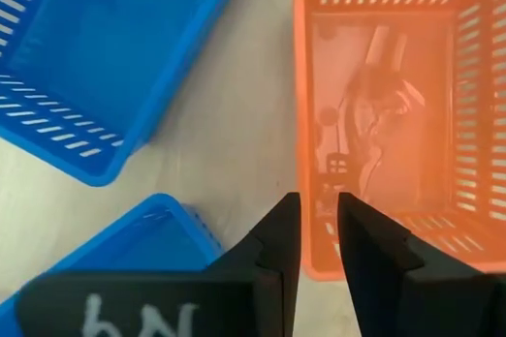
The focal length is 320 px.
(1) If the photo were rotated 180 degrees, which side would the blue basket at (87, 50) end up on, left or right?
Solution: Right
(2) Suppose the planner flips the frame vertically. Which side, left or right, holds the orange basket at (424, 60)?
Solution: Right
